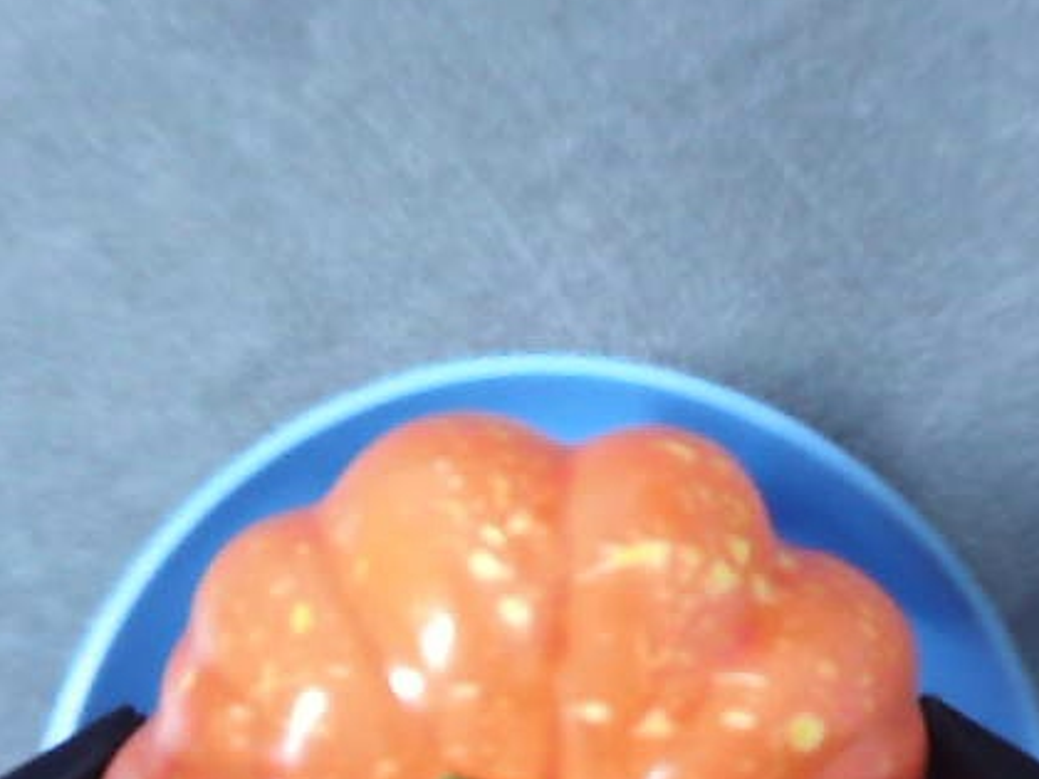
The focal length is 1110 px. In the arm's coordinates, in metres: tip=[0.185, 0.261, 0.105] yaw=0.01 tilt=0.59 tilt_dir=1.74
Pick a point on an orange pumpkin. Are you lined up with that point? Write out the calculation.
Orange pumpkin: pixel (565, 654)
Spot straight below the gripper: (535, 739)
Offset right in the image ≈ 0.005 m
Offset up in the image ≈ 0.007 m
Image right, in the arm's axes = (cos(yaw), sin(yaw)) = (cos(0.01), sin(0.01)) = (1.000, 0.010)
Image up, in the arm's axes = (-sin(yaw), cos(yaw)) = (-0.010, 1.000)
Move = offset right × image right + offset up × image up = 0.005 × (1.000, 0.010) + 0.007 × (-0.010, 1.000) = (0.005, 0.007) m
Goal = tip + move = (0.185, 0.261) + (0.005, 0.007) = (0.190, 0.268) m
Distance to move = √(0.005² + 0.007²) = 0.009 m
Lined up (within 0.02 m)? 0.009 < 0.02, so yes
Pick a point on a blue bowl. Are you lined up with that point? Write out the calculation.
Blue bowl: pixel (829, 500)
Spot straight below the gripper: (535, 739)
Offset right in the image ≈ 0.038 m
Offset up in the image ≈ 0.032 m
Image right, in the arm's axes = (cos(yaw), sin(yaw)) = (cos(0.01), sin(0.01)) = (1.000, 0.010)
Image up, in the arm's axes = (-sin(yaw), cos(yaw)) = (-0.010, 1.000)
Move = offset right × image right + offset up × image up = 0.038 × (1.000, 0.010) + 0.032 × (-0.010, 1.000) = (0.038, 0.032) m
Goal = tip + move = (0.185, 0.261) + (0.038, 0.032) = (0.223, 0.293) m
Distance to move = √(0.038² + 0.032²) = 0.050 m
Lined up (within 0.02 m)? 0.050 ≥ 0.02, so no
